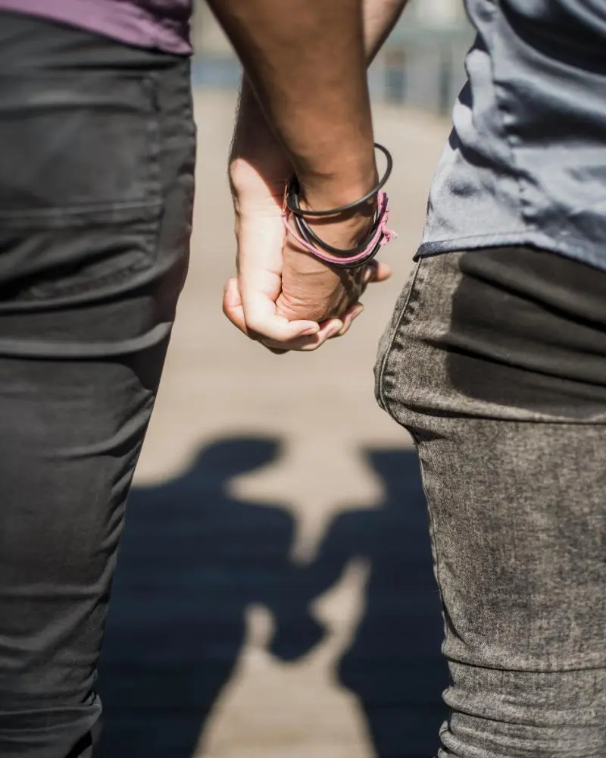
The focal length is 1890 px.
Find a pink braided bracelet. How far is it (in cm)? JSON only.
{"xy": [357, 258], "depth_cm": 135.9}
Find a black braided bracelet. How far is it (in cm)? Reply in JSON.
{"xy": [342, 208], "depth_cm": 131.2}
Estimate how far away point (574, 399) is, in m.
1.218
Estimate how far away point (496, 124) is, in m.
1.212
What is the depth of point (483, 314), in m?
1.226
